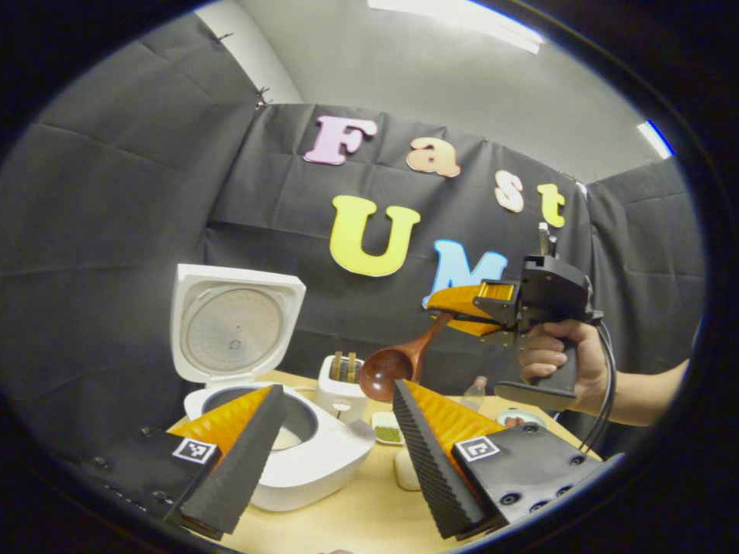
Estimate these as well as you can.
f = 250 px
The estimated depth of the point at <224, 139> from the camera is 79.0 centimetres.
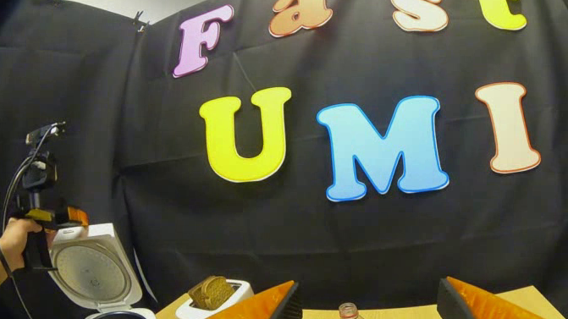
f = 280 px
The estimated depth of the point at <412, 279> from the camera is 67.2 centimetres.
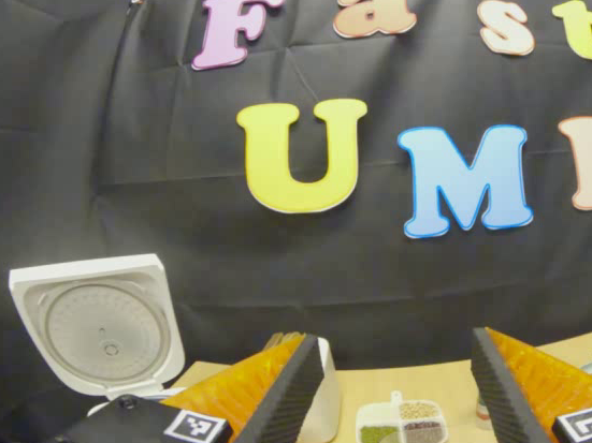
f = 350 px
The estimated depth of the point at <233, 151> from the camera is 97.3 centimetres.
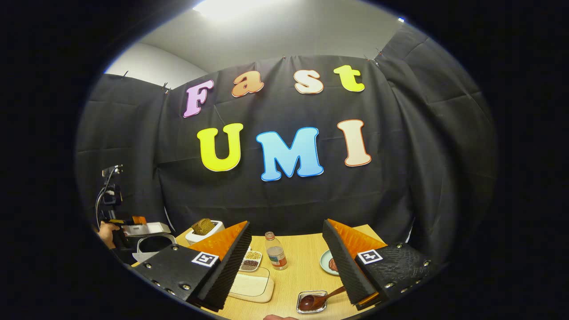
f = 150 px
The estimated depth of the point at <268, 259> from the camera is 49.4 centimetres.
